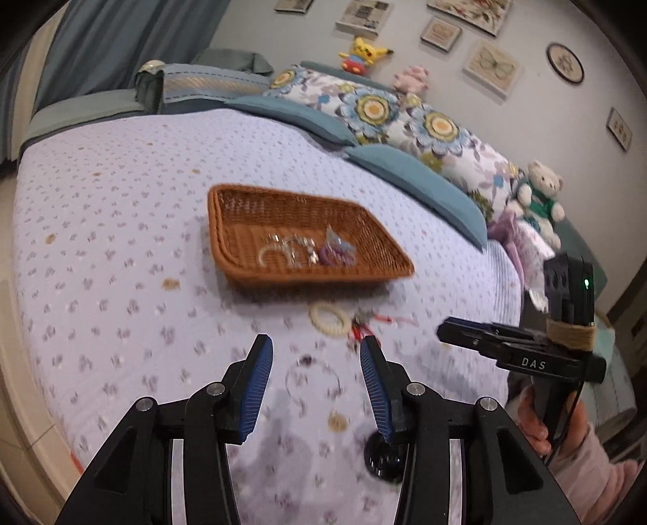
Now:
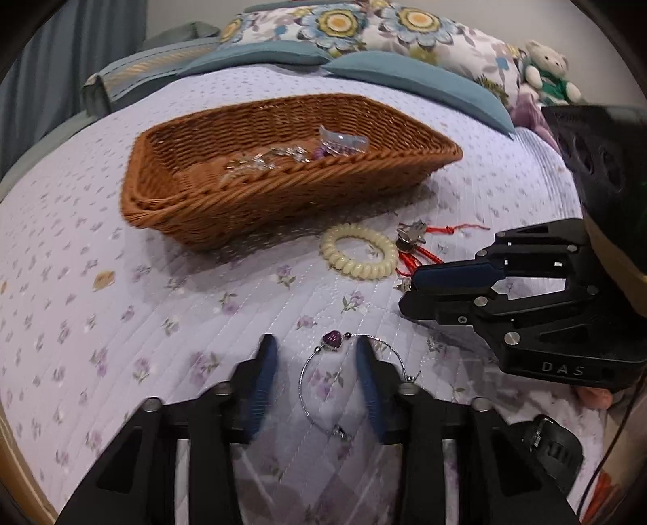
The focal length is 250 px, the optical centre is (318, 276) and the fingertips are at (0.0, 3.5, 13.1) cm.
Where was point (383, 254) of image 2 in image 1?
[342, 324]
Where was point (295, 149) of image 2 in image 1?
[309, 241]
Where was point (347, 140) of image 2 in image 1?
[343, 246]
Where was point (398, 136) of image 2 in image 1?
[378, 248]
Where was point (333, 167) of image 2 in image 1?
[329, 275]
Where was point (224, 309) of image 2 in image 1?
[253, 330]
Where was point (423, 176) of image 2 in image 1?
[383, 283]
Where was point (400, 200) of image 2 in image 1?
[364, 293]
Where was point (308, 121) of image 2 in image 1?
[321, 217]
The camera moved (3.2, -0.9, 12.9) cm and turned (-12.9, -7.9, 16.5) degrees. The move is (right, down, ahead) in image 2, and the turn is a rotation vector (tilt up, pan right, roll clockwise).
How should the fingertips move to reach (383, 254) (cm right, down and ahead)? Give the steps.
In image 1: (342, 324)
Lens distortion: small
With the camera's turn undone = (342, 324) rotated by (12.9, 7.9, -16.5) degrees = (381, 254)
Parallax in x = 381 − 383 = -2 px, too small to triangulate
Estimated depth ≈ 17.5 cm
Right of the camera = (x − centre x) × depth / focal length = (383 − 318) × 17.5 / 250 = 4.5 cm
Down from the camera = (y − centre y) × depth / focal length = (254 − 276) × 17.5 / 250 = -1.5 cm
Offset = (right, down, depth) − fingertips = (4.5, -1.5, 17.5) − (0.0, 3.5, 13.1) = (4.5, -5.0, 4.4) cm
Between the fingers? no
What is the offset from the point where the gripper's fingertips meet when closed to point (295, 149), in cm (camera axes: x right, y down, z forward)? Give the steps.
In image 1: (309, 241)
Lens distortion: too large to triangulate
Estimated depth ≈ 22.4 cm
Right of the camera ≈ -2.2 cm
Down from the camera ≈ -12.6 cm
Offset = (right, down, depth) − fingertips = (-2.2, -12.6, 22.4) − (0.0, 3.5, 13.1) = (-2.2, -16.1, 9.3) cm
Between the fingers? no
